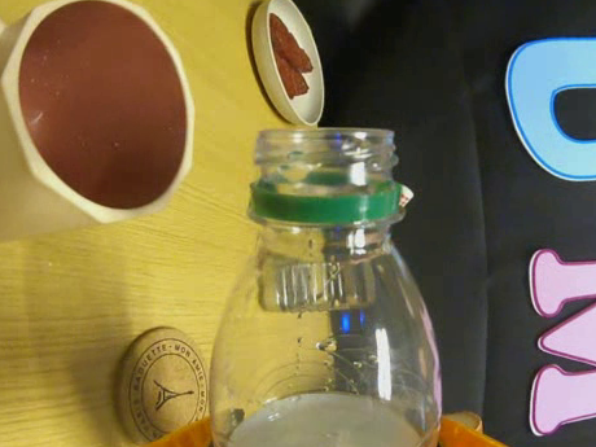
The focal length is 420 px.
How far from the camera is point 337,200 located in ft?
0.273

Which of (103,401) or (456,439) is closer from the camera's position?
(456,439)

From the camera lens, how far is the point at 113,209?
0.420 feet

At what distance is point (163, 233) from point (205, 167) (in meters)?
0.100

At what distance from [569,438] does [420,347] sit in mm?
687

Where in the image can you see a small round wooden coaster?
(161, 385)

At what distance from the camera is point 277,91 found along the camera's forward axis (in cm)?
50.2

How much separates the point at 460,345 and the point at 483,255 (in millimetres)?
159

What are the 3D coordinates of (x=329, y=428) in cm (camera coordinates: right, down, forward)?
(0.6, 5.3, 8.6)

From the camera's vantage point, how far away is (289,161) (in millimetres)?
85

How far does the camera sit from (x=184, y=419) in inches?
9.80

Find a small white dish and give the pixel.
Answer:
[286,60]

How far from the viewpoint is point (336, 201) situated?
0.273ft

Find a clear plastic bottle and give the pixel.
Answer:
(325, 367)

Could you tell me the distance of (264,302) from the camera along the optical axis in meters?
0.091

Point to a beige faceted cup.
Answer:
(60,114)

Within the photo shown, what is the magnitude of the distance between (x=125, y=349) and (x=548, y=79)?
0.720 meters

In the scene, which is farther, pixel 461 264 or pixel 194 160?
pixel 461 264

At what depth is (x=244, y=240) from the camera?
16.24 inches

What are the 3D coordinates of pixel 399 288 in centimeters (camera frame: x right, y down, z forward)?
(2.3, 1.7, 9.2)
